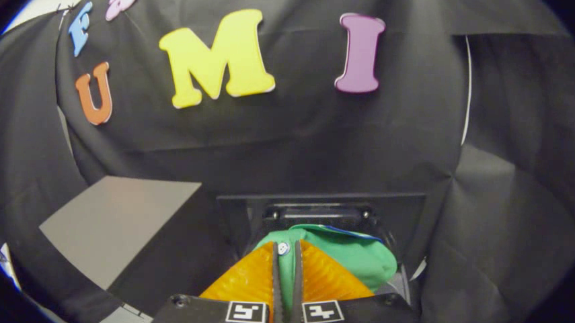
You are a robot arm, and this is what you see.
What is the depth value of the point at column 218, row 90 in millimeters? A rough figure will do. Digits only.

614

Which one is deeper in the image, the point at column 424, row 213 or the point at column 432, row 99?

point at column 424, row 213

Is the point at column 390, row 113 nearer than 1000 mm to the camera or not?

Yes.

what depth is the point at column 119, row 222 at
Use millimeters. A rough figure will do. Digits only.

274

What's the depth of the point at column 208, row 123 in this frame in millimeters? A rough figure will do. Digits only.

685

If I'm looking through this camera, how far away is the point at column 409, row 55 in millimeters? A rough figure will do. Digits only.

515

